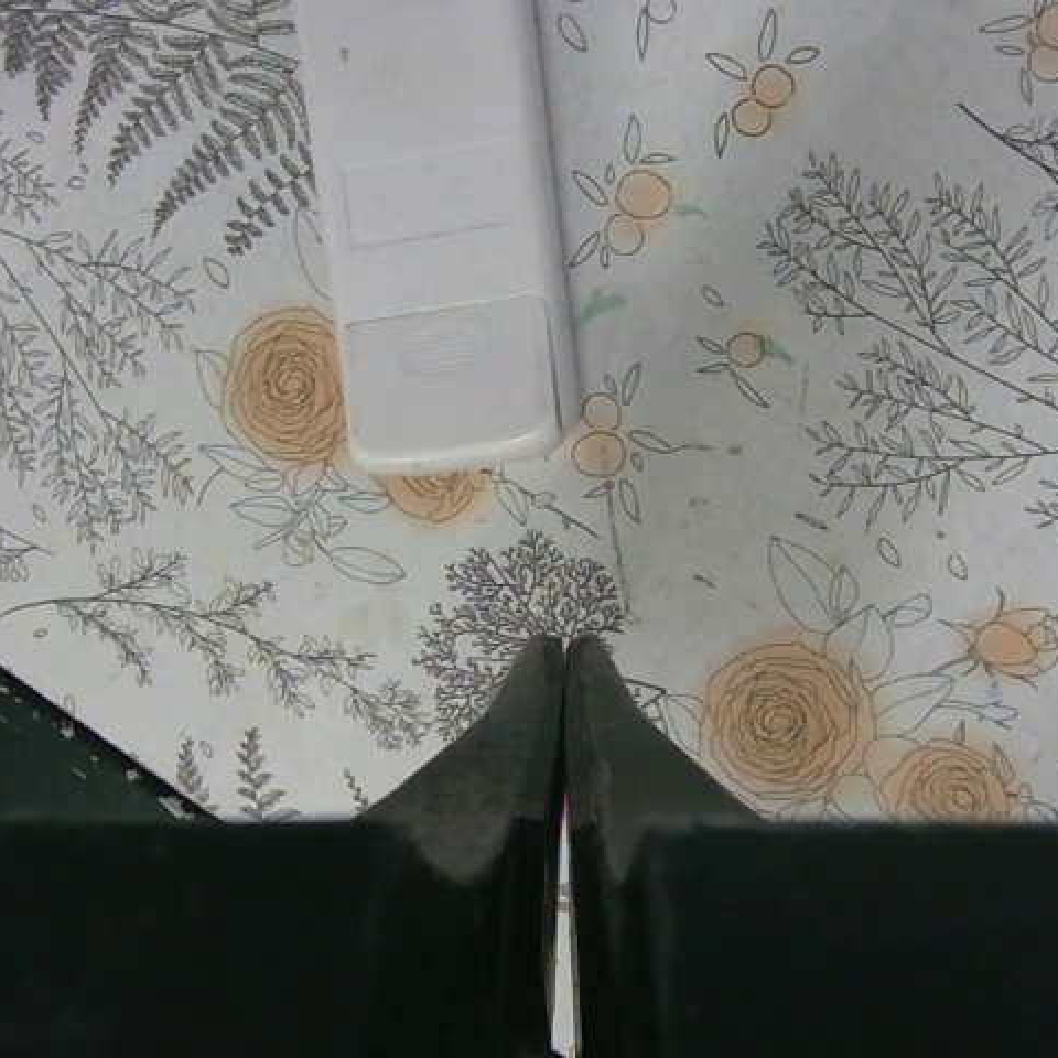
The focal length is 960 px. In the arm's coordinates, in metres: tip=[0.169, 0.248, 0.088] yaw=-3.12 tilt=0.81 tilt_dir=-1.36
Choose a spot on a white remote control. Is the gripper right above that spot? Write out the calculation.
White remote control: pixel (422, 71)
Going straight down, the gripper lands at: (639, 586)
Error right in the picture ≈ -0.045 m
Error up in the picture ≈ 0.117 m
Picture right, in the arm's axes = (cos(yaw), sin(yaw)) = (cos(-3.12), sin(-3.12)) = (-1.000, -0.022)
Picture up, in the arm's axes = (-sin(yaw), cos(yaw)) = (0.022, -1.000)
Move = error right × picture right + error up × picture up = -0.045 × (-1.000, -0.022) + 0.117 × (0.022, -1.000) = (0.048, -0.116) m
Target = tip + move = (0.169, 0.248) + (0.048, -0.116) = (0.217, 0.132) m
Distance to move = √(0.048² + (-0.116)²) = 0.126 m
Lined up (within 0.02 m)? 0.126 ≥ 0.02, so no
